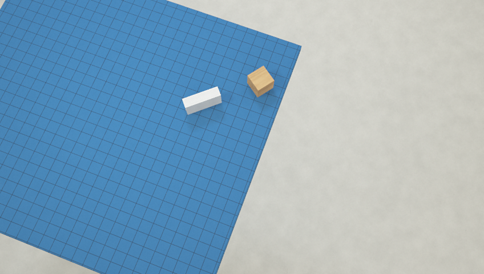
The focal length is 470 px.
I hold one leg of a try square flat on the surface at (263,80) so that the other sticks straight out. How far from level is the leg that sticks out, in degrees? about 90 deg
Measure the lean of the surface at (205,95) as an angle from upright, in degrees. about 90 deg
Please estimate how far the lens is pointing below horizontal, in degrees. about 74 deg
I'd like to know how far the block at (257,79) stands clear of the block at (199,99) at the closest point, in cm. about 7.1 cm
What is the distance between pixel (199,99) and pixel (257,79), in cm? about 13.4 cm
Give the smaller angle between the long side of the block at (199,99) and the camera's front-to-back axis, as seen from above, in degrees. about 69 deg
